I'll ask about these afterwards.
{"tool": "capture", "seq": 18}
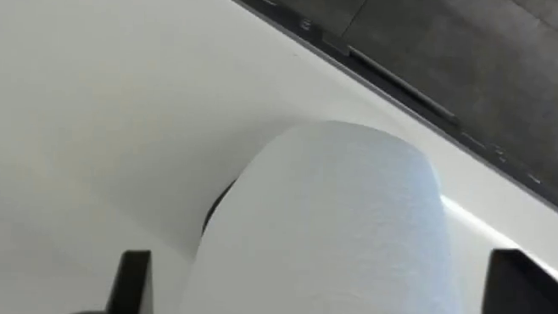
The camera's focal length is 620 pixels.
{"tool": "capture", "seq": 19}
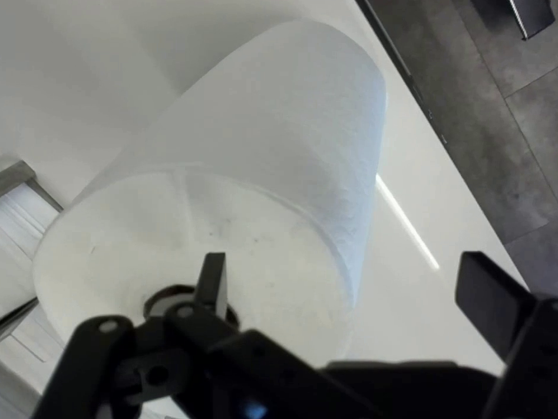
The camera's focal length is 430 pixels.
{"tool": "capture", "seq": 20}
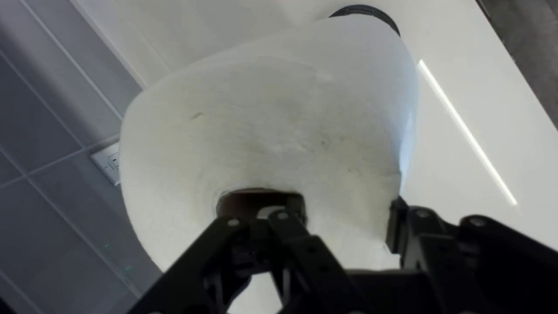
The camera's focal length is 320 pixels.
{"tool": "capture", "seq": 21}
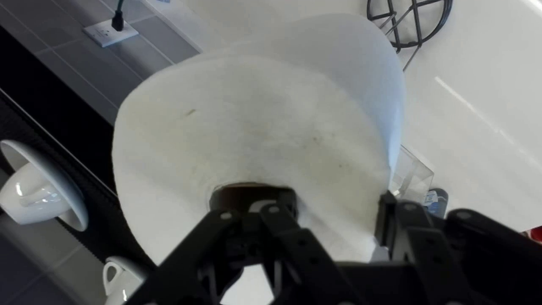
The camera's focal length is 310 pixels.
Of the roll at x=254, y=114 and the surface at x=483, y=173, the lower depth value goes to the roll at x=254, y=114.
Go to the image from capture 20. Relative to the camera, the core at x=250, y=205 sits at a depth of 14.9 cm.
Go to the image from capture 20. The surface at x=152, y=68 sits 78.8 cm from the camera.
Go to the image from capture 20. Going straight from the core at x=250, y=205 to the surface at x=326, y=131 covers 4.9 cm.
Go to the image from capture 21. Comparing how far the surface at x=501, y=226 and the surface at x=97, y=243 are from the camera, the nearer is the surface at x=501, y=226.
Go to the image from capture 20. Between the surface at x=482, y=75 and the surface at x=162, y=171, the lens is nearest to the surface at x=162, y=171.
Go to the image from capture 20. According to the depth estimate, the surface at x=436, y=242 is 10.2 cm from the camera.
